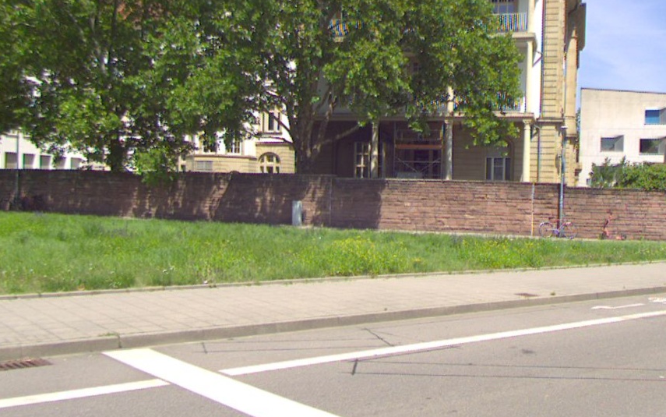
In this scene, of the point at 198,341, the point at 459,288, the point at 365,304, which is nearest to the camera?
the point at 198,341

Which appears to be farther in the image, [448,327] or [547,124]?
[547,124]

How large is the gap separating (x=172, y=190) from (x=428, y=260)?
24502 millimetres

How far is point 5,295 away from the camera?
10484 mm

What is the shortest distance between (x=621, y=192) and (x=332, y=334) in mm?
26783

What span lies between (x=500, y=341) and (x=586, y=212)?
25.8m

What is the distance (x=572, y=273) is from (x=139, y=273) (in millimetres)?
9040

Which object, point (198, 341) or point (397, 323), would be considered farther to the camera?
point (397, 323)

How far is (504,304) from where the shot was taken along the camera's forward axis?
40.3ft

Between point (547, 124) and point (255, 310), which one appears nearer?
point (255, 310)

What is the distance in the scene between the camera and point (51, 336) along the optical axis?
324 inches

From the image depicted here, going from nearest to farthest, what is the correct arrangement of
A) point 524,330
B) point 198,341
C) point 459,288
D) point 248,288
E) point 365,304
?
point 198,341 → point 524,330 → point 365,304 → point 248,288 → point 459,288

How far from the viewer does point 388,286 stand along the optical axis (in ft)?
42.8

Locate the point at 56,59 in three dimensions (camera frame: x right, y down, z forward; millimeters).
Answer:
(-15138, -7858, 43234)

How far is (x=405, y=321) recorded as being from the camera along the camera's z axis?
411 inches

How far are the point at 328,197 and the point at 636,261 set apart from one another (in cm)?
1818

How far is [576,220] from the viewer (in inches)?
1303

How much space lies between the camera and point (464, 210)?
111 ft

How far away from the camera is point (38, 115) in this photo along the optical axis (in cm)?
4341

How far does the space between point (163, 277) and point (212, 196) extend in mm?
26397

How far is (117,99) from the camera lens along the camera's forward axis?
37619 millimetres

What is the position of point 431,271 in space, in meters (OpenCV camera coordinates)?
(1.95, 1.20, 15.25)

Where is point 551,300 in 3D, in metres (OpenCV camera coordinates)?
(3.74, 1.51, 13.02)
